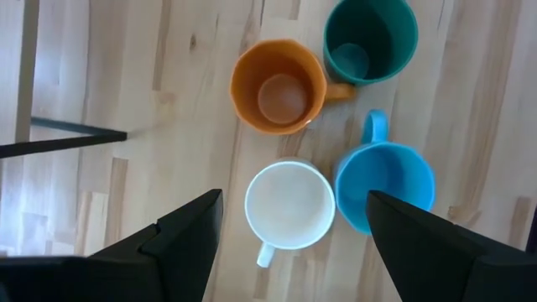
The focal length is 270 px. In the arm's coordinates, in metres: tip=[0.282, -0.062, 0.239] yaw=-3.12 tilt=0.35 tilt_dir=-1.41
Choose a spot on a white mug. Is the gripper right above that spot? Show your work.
White mug: at (289, 202)
Going straight down, the gripper lands at: (290, 172)
Error right in the picture ≈ 0.000 m
Error up in the picture ≈ -0.039 m
Picture right, in the arm's axes = (cos(yaw), sin(yaw)) = (cos(-3.12), sin(-3.12)) = (-1.000, -0.022)
Picture up, in the arm's axes = (-sin(yaw), cos(yaw)) = (0.022, -1.000)
Move = error right × picture right + error up × picture up = 0.000 × (-1.000, -0.022) + (-0.039) × (0.022, -1.000) = (-0.001, 0.039) m
New position = tip + move = (0.282, -0.062) + (-0.001, 0.039) = (0.281, -0.023) m
Distance to move = √((-0.001)² + 0.039²) = 0.039 m
Lined up (within 0.02 m)? 0.039 ≥ 0.02, so no
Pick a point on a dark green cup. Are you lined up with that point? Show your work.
Dark green cup: at (372, 25)
Going straight down, the gripper lands at: (290, 172)
Error right in the picture ≈ 0.084 m
Error up in the picture ≈ 0.148 m
Picture right, in the arm's axes = (cos(yaw), sin(yaw)) = (cos(-3.12), sin(-3.12)) = (-1.000, -0.022)
Picture up, in the arm's axes = (-sin(yaw), cos(yaw)) = (0.022, -1.000)
Move = error right × picture right + error up × picture up = 0.084 × (-1.000, -0.022) + 0.148 × (0.022, -1.000) = (-0.081, -0.150) m
New position = tip + move = (0.282, -0.062) + (-0.081, -0.150) = (0.201, -0.212) m
Distance to move = √((-0.081)² + (-0.150)²) = 0.170 m
Lined up (within 0.02 m)? 0.170 ≥ 0.02, so no
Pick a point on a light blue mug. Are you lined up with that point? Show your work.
Light blue mug: at (383, 167)
Going straight down, the gripper lands at: (290, 172)
Error right in the picture ≈ 0.113 m
Error up in the picture ≈ 0.001 m
Picture right, in the arm's axes = (cos(yaw), sin(yaw)) = (cos(-3.12), sin(-3.12)) = (-1.000, -0.022)
Picture up, in the arm's axes = (-sin(yaw), cos(yaw)) = (0.022, -1.000)
Move = error right × picture right + error up × picture up = 0.113 × (-1.000, -0.022) + 0.001 × (0.022, -1.000) = (-0.113, -0.003) m
New position = tip + move = (0.282, -0.062) + (-0.113, -0.003) = (0.169, -0.065) m
Distance to move = √((-0.113)² + (-0.003)²) = 0.113 m
Lined up (within 0.02 m)? 0.113 ≥ 0.02, so no
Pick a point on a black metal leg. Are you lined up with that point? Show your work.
Black metal leg: at (103, 135)
Going straight down, the gripper lands at: (290, 172)
Error right in the picture ≈ -0.218 m
Error up in the picture ≈ 0.040 m
Picture right, in the arm's axes = (cos(yaw), sin(yaw)) = (cos(-3.12), sin(-3.12)) = (-1.000, -0.022)
Picture up, in the arm's axes = (-sin(yaw), cos(yaw)) = (0.022, -1.000)
Move = error right × picture right + error up × picture up = -0.218 × (-1.000, -0.022) + 0.040 × (0.022, -1.000) = (0.219, -0.035) m
New position = tip + move = (0.282, -0.062) + (0.219, -0.035) = (0.501, -0.097) m
Distance to move = √(0.219² + (-0.035)²) = 0.222 m
Lined up (within 0.02 m)? 0.222 ≥ 0.02, so no
